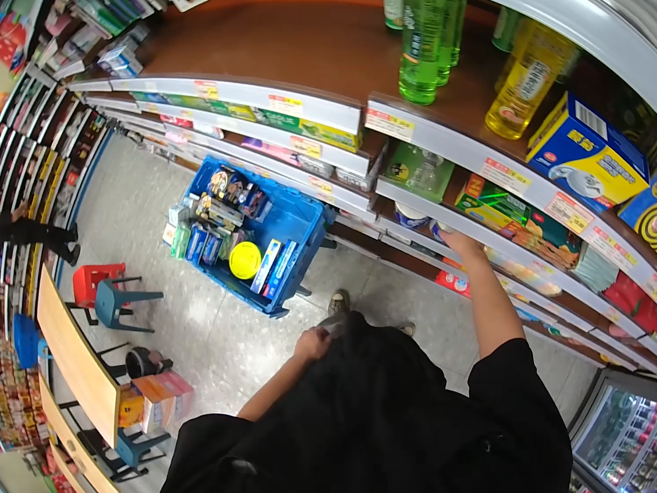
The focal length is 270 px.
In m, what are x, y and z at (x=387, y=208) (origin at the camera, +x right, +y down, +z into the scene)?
(0.176, -0.115, 0.804)

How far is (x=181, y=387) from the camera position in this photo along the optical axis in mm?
1722

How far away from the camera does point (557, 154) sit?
19.8 cm

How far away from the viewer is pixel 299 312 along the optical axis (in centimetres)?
163.1

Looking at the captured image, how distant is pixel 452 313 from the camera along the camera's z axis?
147.7cm

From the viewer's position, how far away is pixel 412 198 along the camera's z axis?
0.53 meters

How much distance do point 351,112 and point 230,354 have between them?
6.271ft

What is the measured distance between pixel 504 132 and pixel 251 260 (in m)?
0.92

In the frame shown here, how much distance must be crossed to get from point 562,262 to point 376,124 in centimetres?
48.1

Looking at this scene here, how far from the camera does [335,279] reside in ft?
5.35

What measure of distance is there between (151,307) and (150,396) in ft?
2.80

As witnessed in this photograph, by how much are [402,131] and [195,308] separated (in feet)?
6.52

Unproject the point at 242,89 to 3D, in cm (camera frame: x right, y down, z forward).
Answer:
(-14.8, -26.6, 39.0)

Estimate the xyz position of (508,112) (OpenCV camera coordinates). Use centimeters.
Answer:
(18.8, -14.3, 21.5)

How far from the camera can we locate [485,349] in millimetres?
395

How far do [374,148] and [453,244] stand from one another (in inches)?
11.60

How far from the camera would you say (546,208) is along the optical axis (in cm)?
25.8

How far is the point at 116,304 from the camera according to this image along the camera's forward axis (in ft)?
5.07
